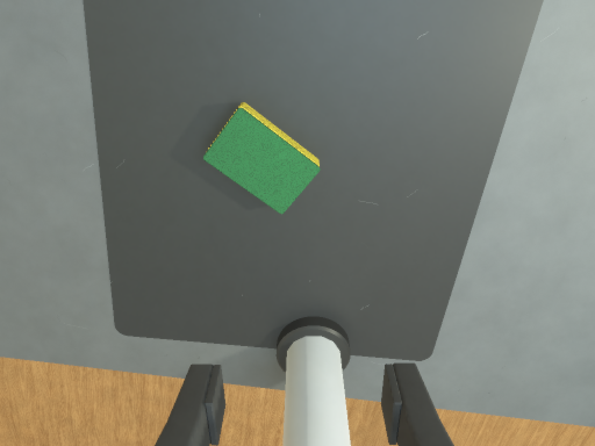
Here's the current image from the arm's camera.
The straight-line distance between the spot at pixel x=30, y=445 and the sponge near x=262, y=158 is 183.1 cm.
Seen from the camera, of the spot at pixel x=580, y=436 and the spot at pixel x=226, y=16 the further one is the spot at pixel x=580, y=436.
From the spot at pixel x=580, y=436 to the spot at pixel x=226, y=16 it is 192.1 cm.
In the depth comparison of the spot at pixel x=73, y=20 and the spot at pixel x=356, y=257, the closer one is the spot at pixel x=73, y=20.
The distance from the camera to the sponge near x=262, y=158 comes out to 41.9 cm.
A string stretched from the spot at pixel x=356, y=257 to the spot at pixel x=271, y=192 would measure 13.1 cm.
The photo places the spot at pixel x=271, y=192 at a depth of 43.5 cm.
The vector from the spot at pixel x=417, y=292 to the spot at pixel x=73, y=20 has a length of 44.3 cm.
